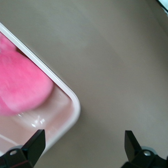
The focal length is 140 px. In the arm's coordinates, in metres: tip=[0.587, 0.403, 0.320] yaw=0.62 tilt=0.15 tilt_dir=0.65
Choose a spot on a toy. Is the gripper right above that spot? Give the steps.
Toy: pixel (14, 87)
Going straight down, the gripper lands at: (77, 91)
Error right in the image ≈ -0.155 m
Error up in the image ≈ 0.034 m
Image right, in the arm's axes = (cos(yaw), sin(yaw)) = (cos(0.62), sin(0.62)) = (0.814, 0.581)
Image up, in the arm's axes = (-sin(yaw), cos(yaw)) = (-0.581, 0.814)
Move = error right · image right + error up · image up = -0.155 · (0.814, 0.581) + 0.034 · (-0.581, 0.814) = (-0.146, -0.062) m
New position = tip + move = (0.587, 0.403) + (-0.146, -0.062) = (0.441, 0.341) m
Length of the move = √((-0.146)² + (-0.062)²) = 0.159 m
Lined up (within 0.02 m)? 0.159 ≥ 0.02, so no
